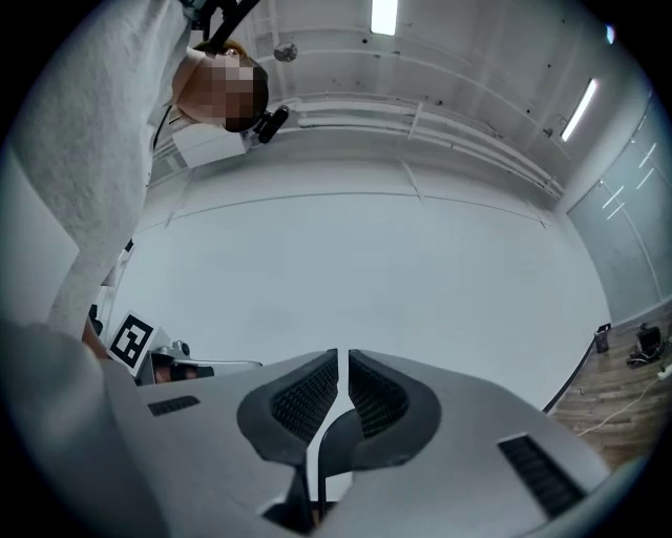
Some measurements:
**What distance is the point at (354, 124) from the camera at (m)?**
The camera is 1.284 m from the point at (354, 124).

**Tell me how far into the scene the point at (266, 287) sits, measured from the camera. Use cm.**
Close to 86.2 cm.

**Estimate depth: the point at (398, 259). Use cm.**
It's about 95.5 cm away.

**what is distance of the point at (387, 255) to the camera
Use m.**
About 0.964 m.

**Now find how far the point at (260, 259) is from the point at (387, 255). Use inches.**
Best guess: 31.6 in.

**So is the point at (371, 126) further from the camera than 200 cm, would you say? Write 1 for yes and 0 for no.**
0

